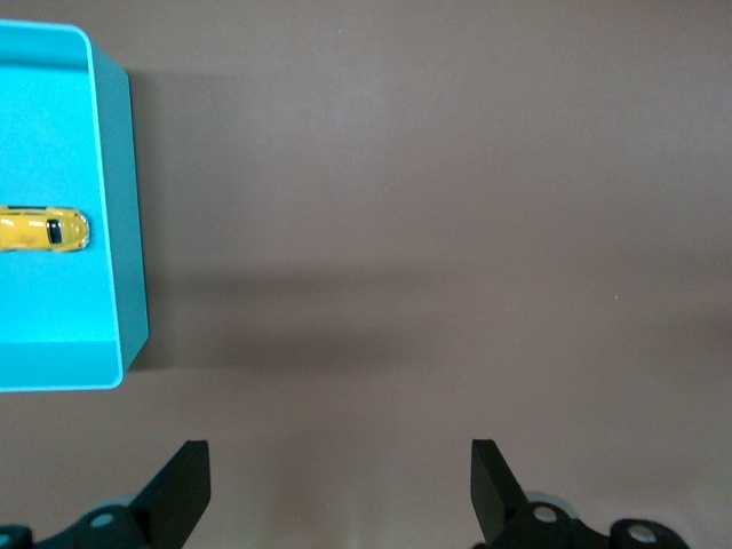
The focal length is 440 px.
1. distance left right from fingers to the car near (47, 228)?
left by 32.1 cm
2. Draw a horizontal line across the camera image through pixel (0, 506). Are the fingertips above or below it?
above
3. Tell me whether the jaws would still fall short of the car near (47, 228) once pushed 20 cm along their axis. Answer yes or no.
yes
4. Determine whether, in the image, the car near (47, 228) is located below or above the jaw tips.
above
